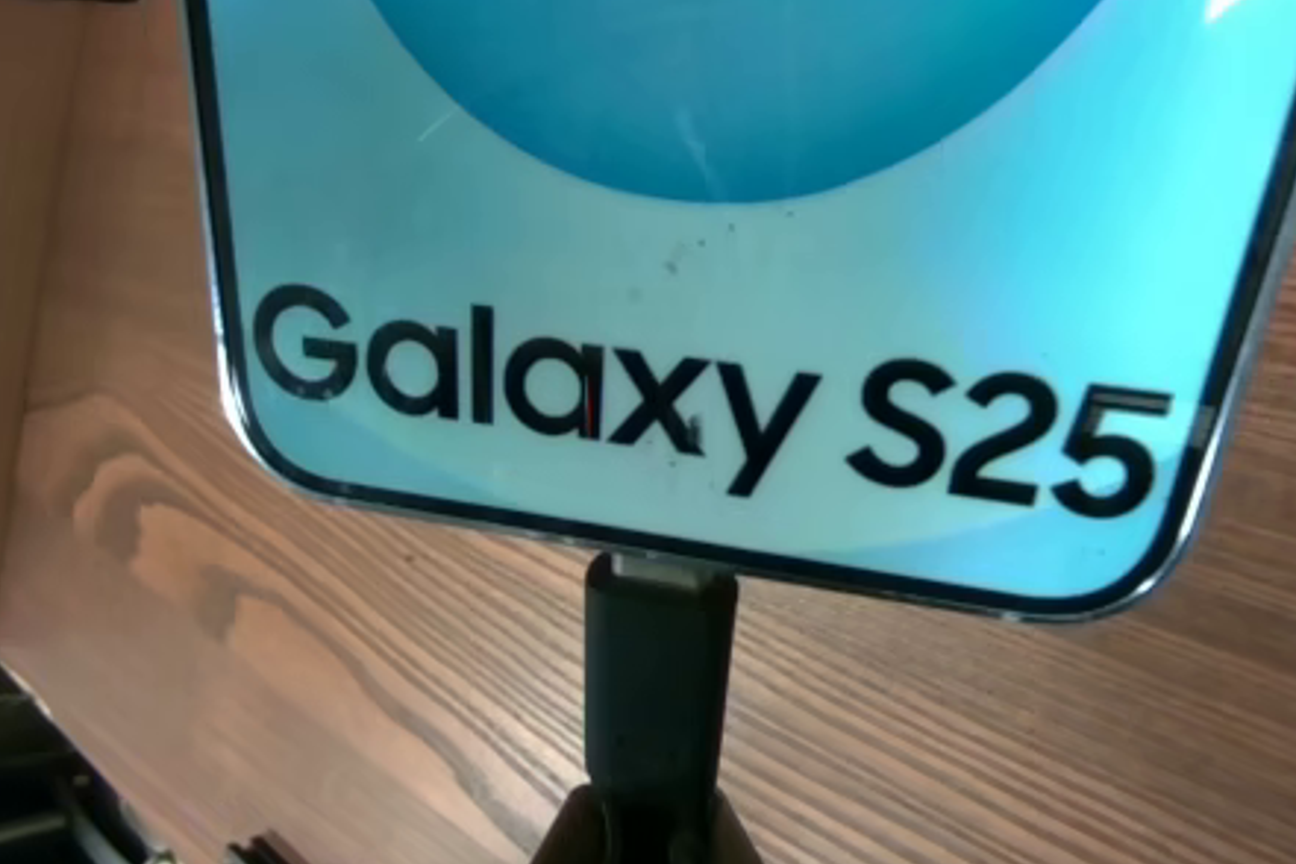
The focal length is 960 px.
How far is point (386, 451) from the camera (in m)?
0.07
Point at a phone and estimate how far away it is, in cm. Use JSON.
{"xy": [747, 257], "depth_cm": 5.7}
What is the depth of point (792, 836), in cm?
32.3
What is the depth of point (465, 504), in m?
0.07
